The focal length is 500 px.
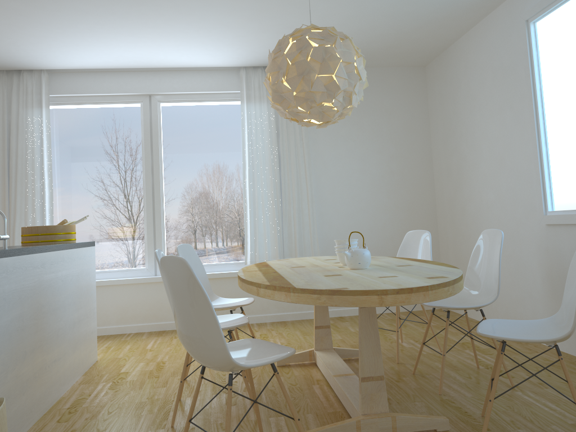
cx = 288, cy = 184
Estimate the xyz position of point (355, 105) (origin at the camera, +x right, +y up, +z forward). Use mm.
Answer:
(411, 480, 3019)

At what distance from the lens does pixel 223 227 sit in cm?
531

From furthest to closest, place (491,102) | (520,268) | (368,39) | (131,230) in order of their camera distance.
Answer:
(131,230), (368,39), (491,102), (520,268)

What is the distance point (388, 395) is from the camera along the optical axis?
2.83 metres

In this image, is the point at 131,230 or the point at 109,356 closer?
the point at 109,356

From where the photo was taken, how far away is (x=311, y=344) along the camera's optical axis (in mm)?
4124

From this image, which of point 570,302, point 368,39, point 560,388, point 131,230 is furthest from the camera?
point 131,230

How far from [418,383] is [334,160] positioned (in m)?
2.85

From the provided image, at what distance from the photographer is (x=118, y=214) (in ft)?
17.0

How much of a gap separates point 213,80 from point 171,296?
369cm

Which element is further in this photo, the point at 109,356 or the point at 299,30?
the point at 109,356

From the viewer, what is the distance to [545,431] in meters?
2.25

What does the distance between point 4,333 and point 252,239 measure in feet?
9.70

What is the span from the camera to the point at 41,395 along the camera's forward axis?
2.80 metres

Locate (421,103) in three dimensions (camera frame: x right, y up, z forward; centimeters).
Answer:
(150, 91, 561)

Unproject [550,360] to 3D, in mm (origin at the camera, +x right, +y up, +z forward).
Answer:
(1751, -1174, 3315)

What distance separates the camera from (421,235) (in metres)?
3.93

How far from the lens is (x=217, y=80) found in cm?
535

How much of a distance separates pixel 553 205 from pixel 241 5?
9.01ft

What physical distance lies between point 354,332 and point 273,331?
0.79m

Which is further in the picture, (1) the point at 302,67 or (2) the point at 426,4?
(2) the point at 426,4

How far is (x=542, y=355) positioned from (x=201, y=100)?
155 inches

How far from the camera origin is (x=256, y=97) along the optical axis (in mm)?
5314
